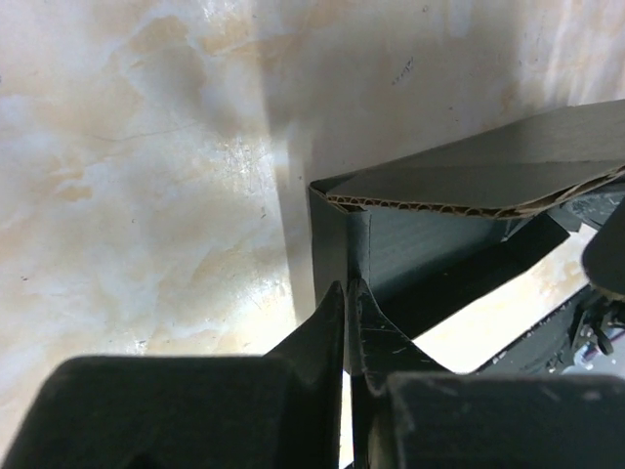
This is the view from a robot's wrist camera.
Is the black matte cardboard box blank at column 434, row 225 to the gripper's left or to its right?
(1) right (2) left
(1) right
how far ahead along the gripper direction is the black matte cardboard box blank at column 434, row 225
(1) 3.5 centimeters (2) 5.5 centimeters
(2) 5.5 centimeters
